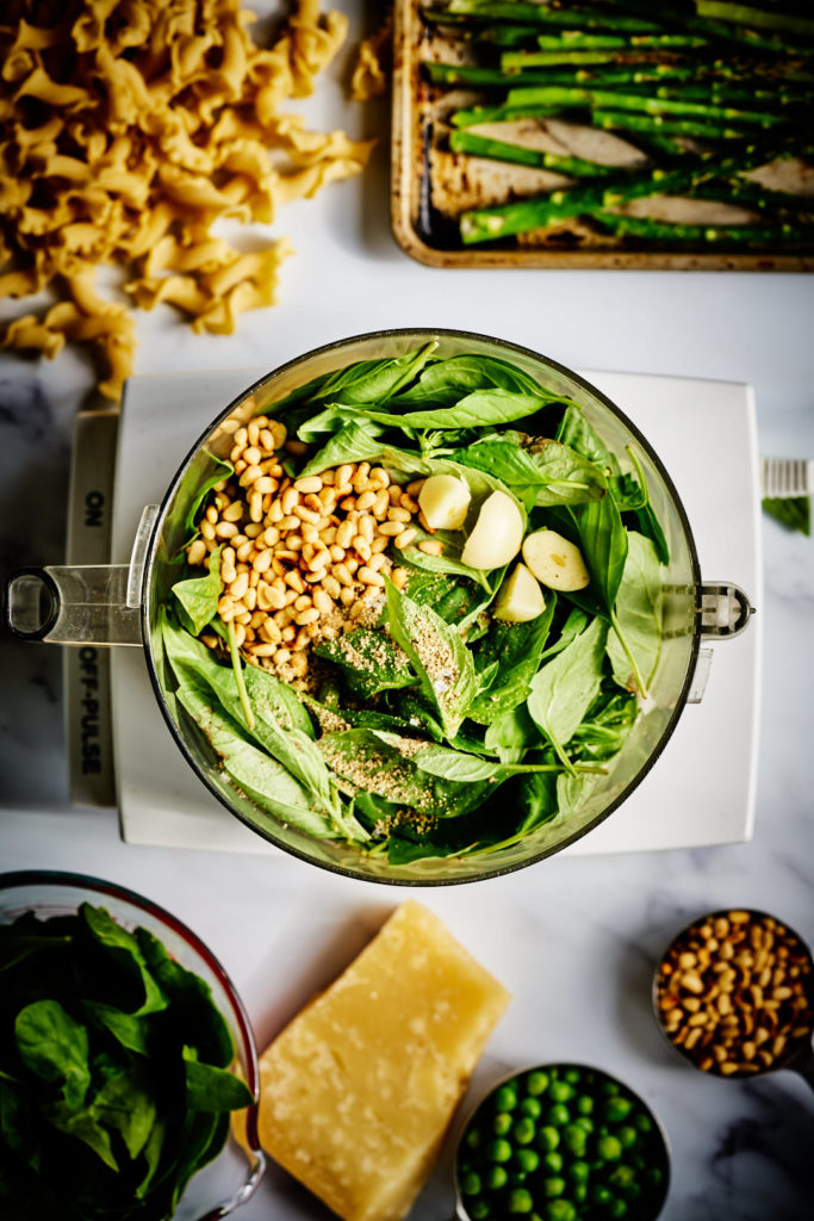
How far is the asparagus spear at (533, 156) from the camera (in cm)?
67.7
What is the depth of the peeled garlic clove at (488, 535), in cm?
54.1
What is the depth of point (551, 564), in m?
0.55
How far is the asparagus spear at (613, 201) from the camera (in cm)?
67.4
